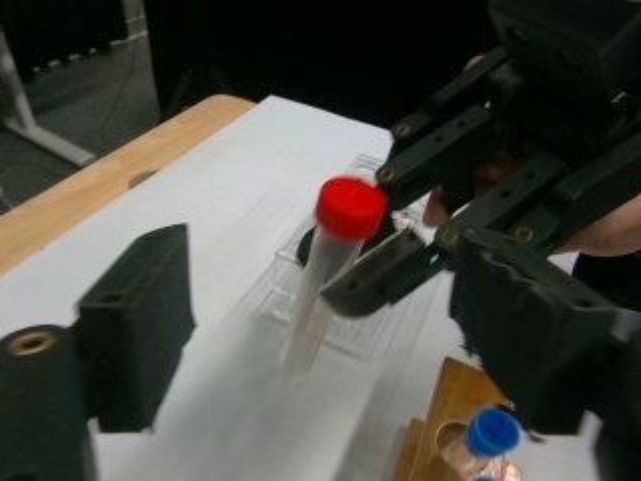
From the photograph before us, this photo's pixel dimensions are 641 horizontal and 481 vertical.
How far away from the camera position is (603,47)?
5.12 inches

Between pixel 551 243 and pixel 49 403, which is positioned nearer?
pixel 49 403

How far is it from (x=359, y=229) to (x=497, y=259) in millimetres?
55

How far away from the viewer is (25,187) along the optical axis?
1.394 metres

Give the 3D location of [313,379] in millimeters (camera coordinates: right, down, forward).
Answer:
(-6, 100, 312)

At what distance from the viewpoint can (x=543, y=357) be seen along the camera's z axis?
71 millimetres

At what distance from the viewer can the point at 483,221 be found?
5.86 inches

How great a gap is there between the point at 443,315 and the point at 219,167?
0.293 m

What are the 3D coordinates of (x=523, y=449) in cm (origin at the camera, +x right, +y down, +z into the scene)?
(13.2, 13.7, 29.4)

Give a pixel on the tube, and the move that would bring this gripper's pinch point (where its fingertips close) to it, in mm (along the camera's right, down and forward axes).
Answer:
(329, 263), offset (3, 0, 34)

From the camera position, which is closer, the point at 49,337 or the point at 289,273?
the point at 49,337

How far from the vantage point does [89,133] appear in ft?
5.494

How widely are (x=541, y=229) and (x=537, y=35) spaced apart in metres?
0.064

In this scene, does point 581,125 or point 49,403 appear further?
point 581,125

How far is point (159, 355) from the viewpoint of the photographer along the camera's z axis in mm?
76

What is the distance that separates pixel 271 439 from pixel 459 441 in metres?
0.132

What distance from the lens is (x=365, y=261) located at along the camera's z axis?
15.5 centimetres

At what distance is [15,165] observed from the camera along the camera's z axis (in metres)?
1.478
